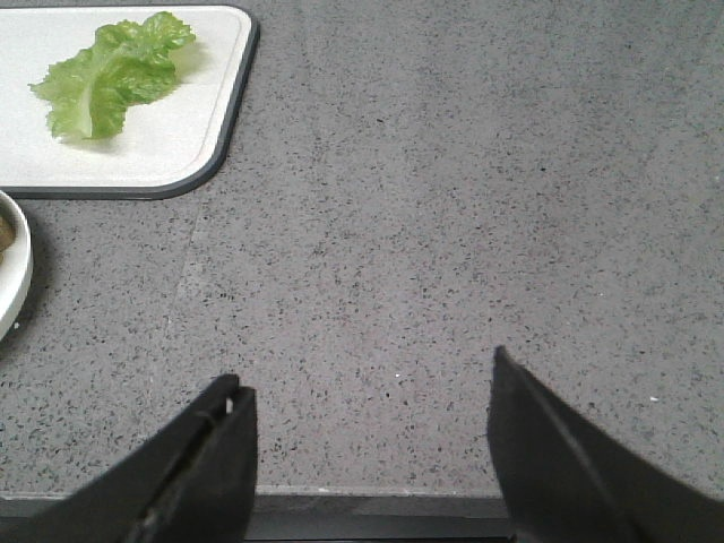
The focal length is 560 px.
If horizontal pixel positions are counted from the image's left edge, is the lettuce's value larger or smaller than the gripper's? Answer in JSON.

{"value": "smaller"}

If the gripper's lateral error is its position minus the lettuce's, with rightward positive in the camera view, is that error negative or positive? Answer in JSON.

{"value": "positive"}

